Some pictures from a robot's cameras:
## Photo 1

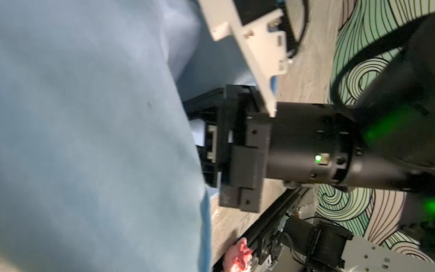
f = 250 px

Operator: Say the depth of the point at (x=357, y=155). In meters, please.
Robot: 0.176
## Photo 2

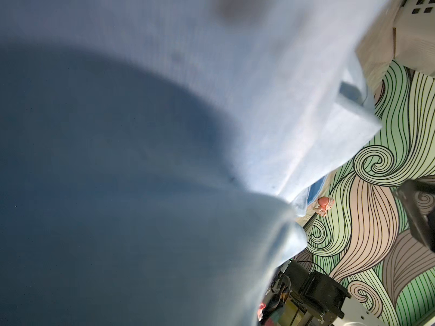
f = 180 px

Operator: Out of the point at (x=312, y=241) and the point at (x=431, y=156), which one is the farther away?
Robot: point at (x=312, y=241)
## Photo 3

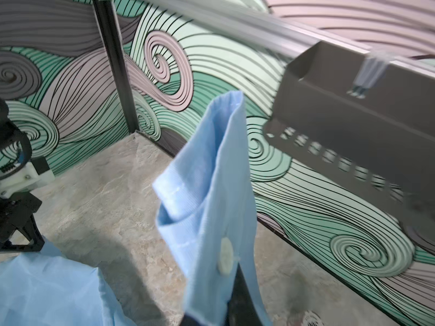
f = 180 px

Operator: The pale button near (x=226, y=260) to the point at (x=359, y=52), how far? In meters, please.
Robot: 0.240
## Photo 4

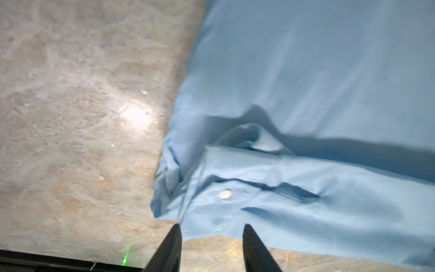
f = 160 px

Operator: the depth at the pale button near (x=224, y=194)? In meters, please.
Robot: 0.135
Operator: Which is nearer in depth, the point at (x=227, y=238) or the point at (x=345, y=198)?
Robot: point at (x=345, y=198)
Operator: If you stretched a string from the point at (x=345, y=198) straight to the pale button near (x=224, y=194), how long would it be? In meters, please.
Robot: 0.120
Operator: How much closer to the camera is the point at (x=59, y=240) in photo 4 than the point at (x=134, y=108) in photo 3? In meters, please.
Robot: 0.451
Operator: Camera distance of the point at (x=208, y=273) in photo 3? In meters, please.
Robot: 0.061
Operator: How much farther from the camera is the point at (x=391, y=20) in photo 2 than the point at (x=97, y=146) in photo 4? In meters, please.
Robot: 0.155
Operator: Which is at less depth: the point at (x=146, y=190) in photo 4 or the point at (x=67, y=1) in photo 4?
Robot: point at (x=67, y=1) in photo 4
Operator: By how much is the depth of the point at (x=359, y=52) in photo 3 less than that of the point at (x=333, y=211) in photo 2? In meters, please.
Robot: 0.490
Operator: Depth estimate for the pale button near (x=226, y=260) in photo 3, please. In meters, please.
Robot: 0.070
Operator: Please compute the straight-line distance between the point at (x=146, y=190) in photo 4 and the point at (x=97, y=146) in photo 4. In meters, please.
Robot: 0.056
